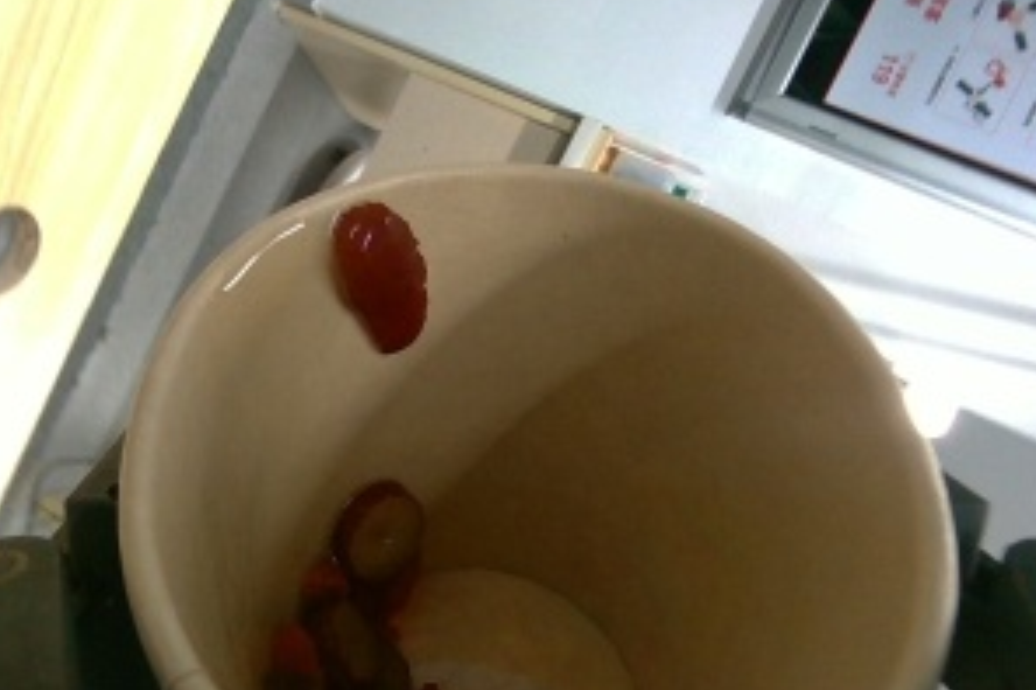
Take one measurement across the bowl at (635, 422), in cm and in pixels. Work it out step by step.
True size ≈ 7.7 cm
Edges: (124, 472), (936, 472)
Size in pixels = 936 - 124 = 812 px
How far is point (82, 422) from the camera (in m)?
1.615
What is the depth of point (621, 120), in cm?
140.5
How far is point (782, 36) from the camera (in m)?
1.325
